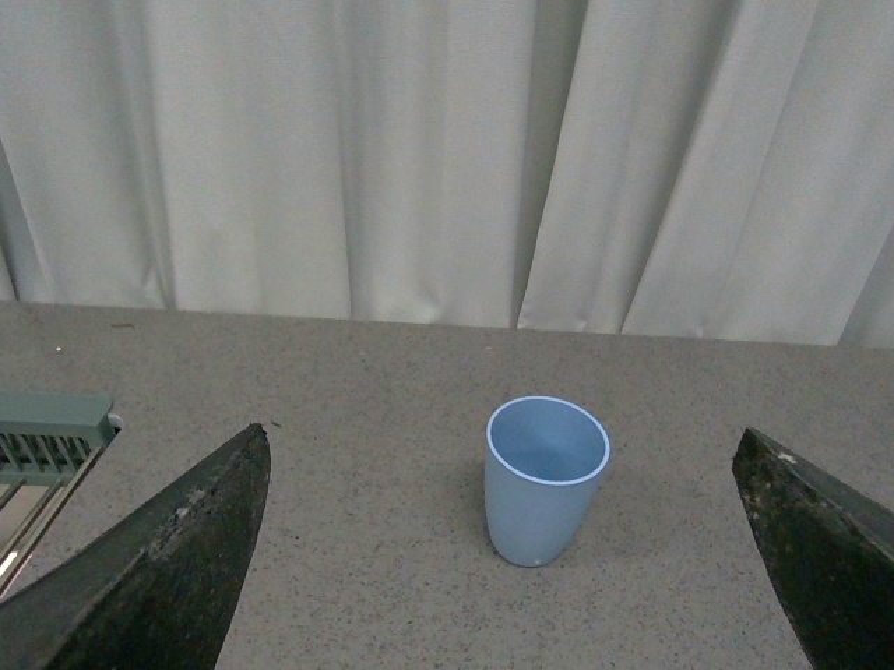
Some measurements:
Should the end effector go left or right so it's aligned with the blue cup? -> Right
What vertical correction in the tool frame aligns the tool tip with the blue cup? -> Down by 19.9 centimetres
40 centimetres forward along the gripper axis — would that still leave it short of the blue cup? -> No
